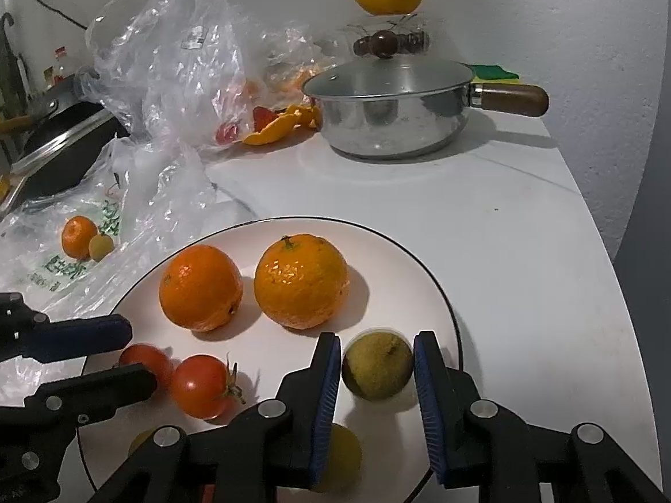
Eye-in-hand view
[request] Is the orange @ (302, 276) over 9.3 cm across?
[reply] no
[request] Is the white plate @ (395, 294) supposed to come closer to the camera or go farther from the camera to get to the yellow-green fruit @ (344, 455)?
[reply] closer
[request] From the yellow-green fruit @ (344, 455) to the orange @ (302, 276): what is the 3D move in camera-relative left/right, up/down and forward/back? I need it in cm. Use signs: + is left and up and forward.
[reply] [2.0, 5.6, 4.4]
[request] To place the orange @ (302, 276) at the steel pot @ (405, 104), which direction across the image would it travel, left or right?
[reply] right
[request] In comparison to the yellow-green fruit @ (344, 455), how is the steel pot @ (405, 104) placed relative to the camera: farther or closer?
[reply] farther
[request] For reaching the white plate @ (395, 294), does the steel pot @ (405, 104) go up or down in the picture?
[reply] down
